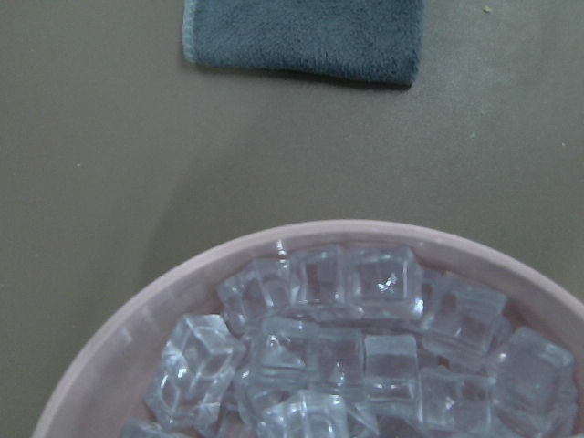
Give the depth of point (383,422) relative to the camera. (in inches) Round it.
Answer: About 6 inches.
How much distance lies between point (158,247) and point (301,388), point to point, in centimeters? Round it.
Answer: About 11 centimeters.
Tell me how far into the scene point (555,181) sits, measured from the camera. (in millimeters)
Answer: About 219 millimeters.
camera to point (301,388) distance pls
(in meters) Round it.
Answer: About 0.16 meters.
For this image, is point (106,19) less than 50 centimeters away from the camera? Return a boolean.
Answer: True
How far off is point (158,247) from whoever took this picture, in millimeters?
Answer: About 224 millimeters.
